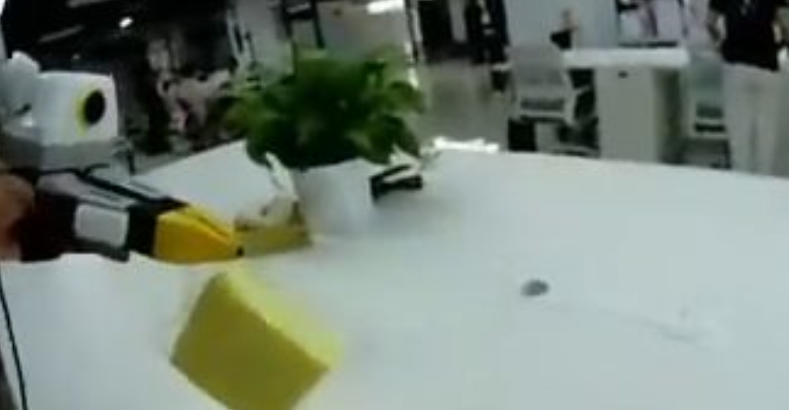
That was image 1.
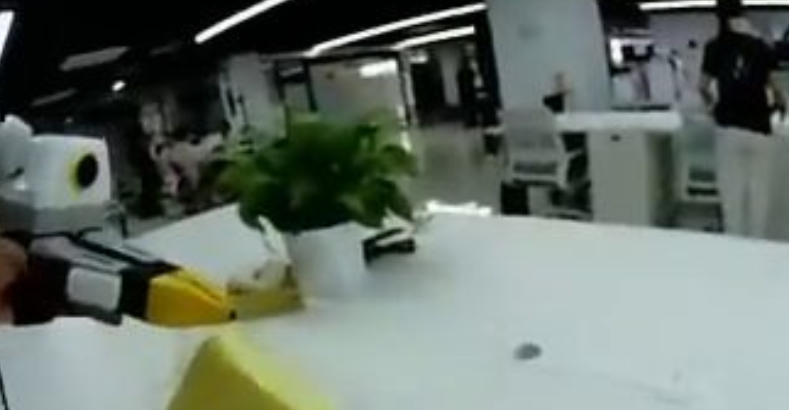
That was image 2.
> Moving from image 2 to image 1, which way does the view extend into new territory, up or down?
Down.
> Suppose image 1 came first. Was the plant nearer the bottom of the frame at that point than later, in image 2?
No.
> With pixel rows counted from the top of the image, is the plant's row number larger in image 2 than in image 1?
Yes.
